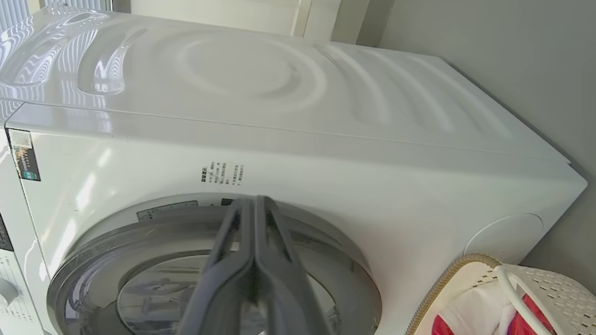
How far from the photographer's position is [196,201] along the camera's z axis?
0.43 metres

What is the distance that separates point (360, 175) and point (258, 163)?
0.400ft

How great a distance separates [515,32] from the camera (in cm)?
70.6

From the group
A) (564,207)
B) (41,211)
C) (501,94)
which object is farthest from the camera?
(501,94)

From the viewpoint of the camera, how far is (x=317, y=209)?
1.495ft

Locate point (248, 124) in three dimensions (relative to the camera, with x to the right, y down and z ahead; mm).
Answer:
(-66, -55, 463)

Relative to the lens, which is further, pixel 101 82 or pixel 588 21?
pixel 588 21

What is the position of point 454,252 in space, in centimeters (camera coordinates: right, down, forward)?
(21.3, 11.9, 53.3)

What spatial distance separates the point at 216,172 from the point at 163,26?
0.45 m

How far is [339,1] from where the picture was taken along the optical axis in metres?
1.34

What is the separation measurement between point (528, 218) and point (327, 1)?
1.07 metres

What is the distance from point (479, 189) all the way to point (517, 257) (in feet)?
0.52

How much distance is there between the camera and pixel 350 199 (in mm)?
455

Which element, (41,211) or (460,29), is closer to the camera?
(41,211)

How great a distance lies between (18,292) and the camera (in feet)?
1.64

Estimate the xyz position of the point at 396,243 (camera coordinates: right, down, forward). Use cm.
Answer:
(12.9, 10.2, 50.5)

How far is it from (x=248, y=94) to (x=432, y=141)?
0.880ft

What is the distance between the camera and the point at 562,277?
505 mm

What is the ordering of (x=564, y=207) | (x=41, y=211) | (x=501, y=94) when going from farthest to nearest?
1. (x=501, y=94)
2. (x=564, y=207)
3. (x=41, y=211)

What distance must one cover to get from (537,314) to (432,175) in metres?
0.22

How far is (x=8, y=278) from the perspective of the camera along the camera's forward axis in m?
0.48

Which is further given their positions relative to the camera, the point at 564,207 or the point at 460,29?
the point at 460,29

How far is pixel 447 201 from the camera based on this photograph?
0.48 metres
